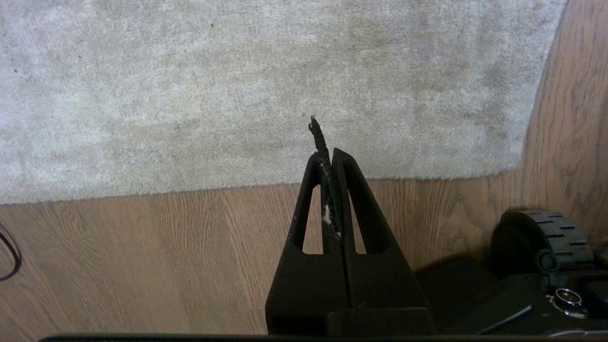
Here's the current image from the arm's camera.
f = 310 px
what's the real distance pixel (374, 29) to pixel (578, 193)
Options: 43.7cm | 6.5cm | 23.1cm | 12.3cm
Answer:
43.7cm
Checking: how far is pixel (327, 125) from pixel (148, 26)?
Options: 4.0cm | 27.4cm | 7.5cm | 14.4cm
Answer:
27.4cm
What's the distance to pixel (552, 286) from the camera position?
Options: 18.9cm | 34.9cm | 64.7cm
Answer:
34.9cm
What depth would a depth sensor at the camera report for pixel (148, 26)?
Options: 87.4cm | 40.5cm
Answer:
40.5cm
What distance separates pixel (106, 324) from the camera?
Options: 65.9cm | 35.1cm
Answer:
65.9cm
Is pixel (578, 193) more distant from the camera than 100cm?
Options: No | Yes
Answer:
No
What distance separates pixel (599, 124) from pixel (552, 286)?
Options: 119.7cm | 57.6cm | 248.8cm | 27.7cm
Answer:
27.7cm
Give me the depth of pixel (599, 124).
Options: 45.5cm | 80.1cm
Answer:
45.5cm
